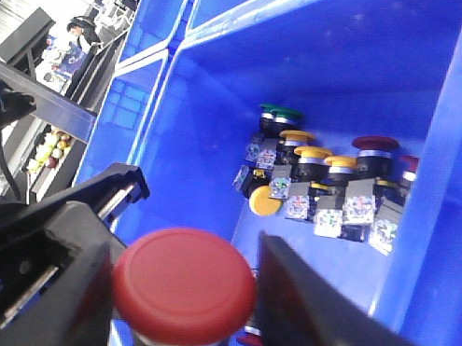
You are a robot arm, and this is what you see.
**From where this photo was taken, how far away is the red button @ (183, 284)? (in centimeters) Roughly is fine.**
11

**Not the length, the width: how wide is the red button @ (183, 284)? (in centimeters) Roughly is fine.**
3

